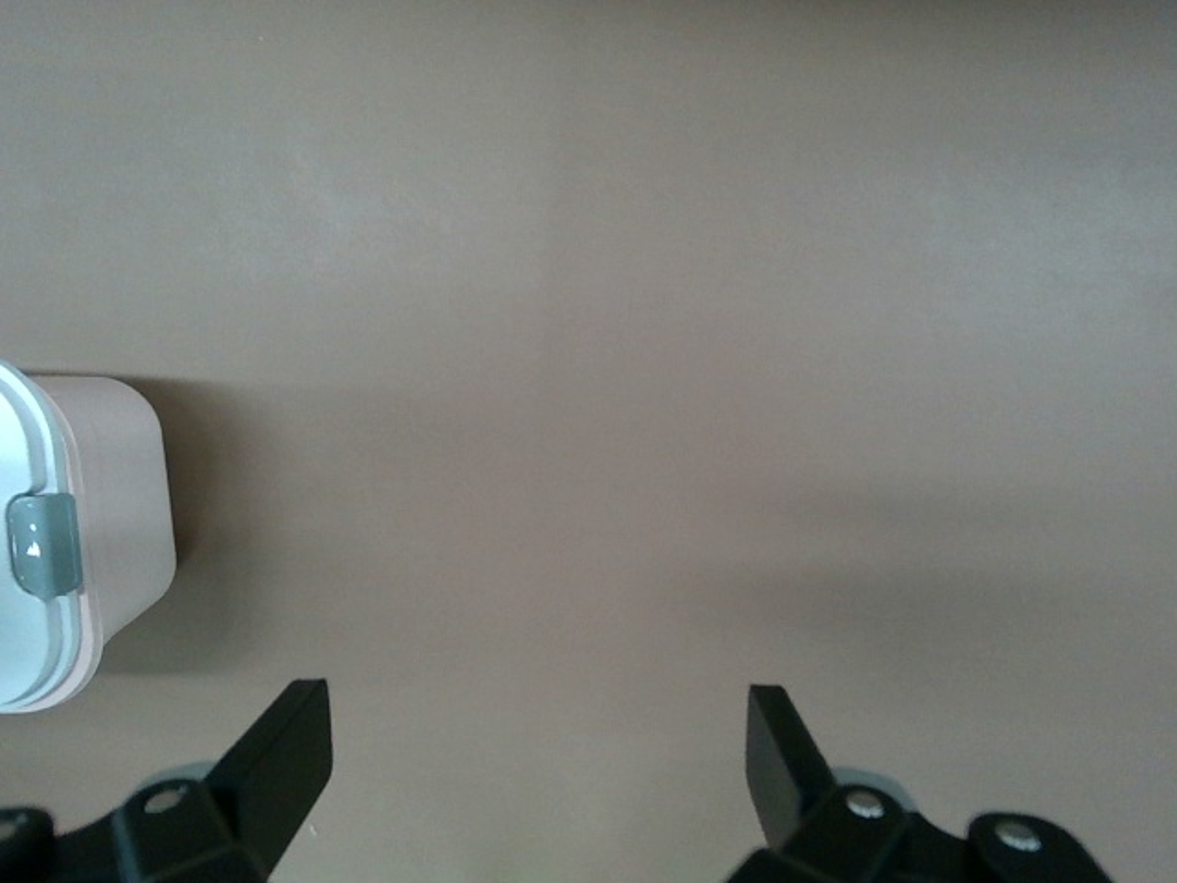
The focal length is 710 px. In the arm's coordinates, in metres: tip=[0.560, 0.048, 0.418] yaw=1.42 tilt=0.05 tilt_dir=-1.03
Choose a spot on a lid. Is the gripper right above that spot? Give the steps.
Lid: at (39, 550)
Spot straight below the gripper: (594, 441)
Error right in the image: about -0.338 m
Error up in the image: about -0.041 m
Image right, in the arm's axes = (cos(yaw), sin(yaw)) = (cos(1.42), sin(1.42)) = (0.150, 0.989)
Image up, in the arm's axes = (-sin(yaw), cos(yaw)) = (-0.989, 0.150)
Move = error right * image right + error up * image up = -0.338 * (0.150, 0.989) + (-0.041) * (-0.989, 0.150) = (-0.010, -0.340) m
Goal = tip + move = (0.560, 0.048) + (-0.010, -0.340) = (0.550, -0.292) m
Length of the move = sqrt((-0.010)^2 + (-0.340)^2) = 0.340 m
Lined up (within 0.02 m)? 0.340 >= 0.02, so no
